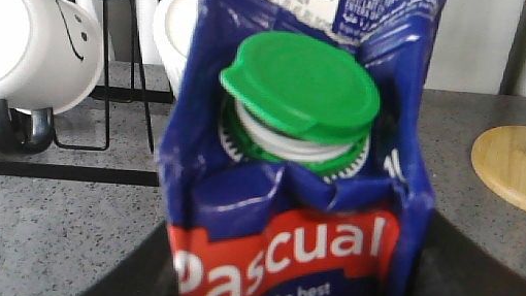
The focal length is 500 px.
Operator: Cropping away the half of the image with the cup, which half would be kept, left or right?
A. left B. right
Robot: B.
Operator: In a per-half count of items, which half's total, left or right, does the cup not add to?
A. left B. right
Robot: B.
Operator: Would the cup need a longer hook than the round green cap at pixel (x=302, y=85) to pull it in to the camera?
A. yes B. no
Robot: A.
